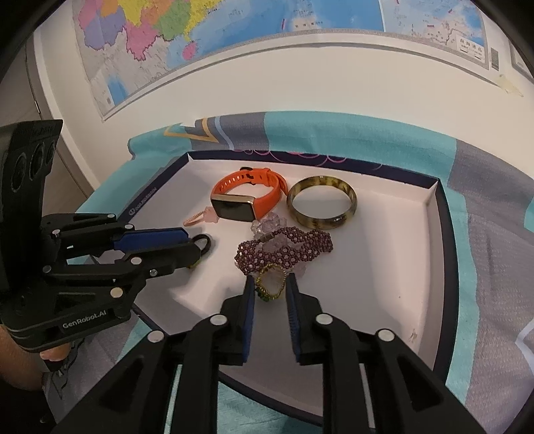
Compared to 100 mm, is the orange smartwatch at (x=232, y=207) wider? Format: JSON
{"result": false}

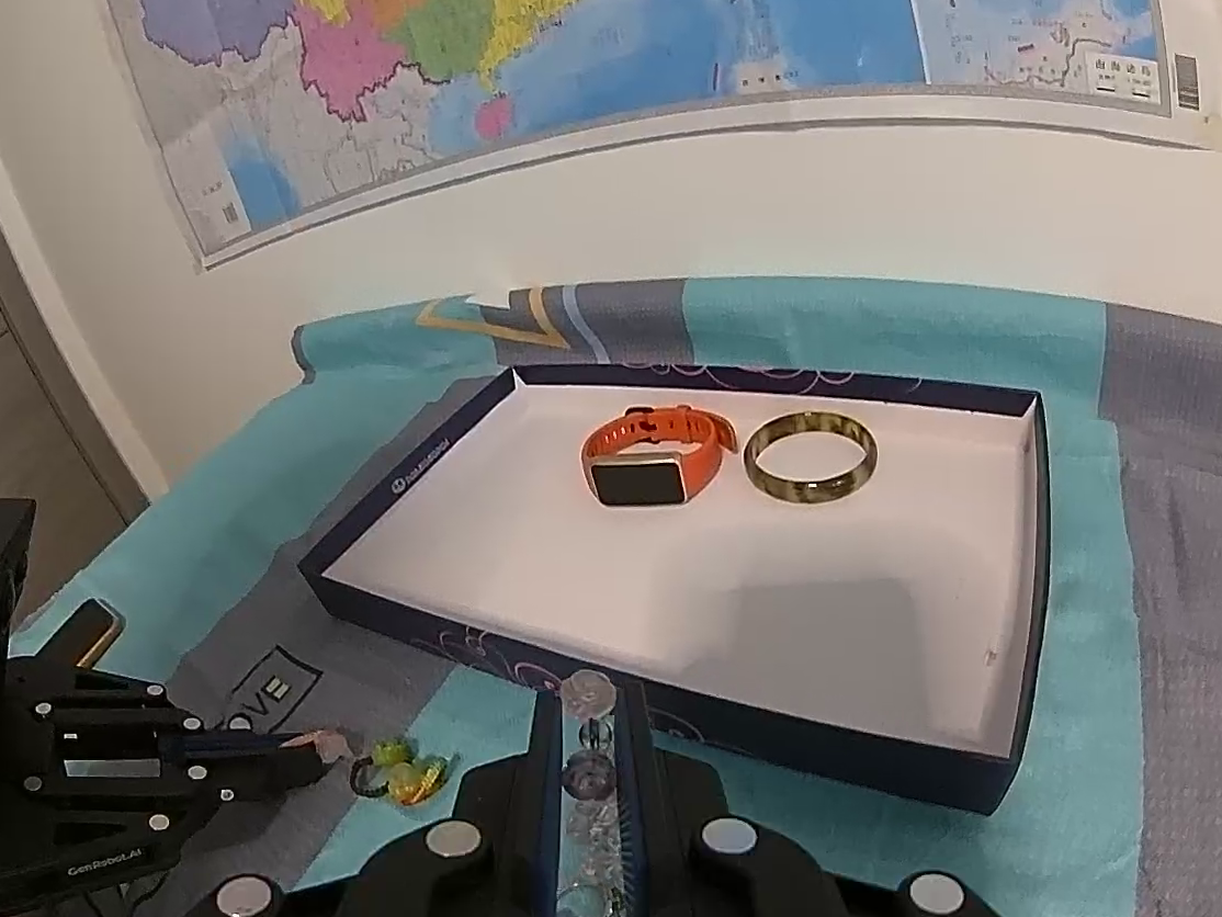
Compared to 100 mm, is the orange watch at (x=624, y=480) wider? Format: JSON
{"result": false}

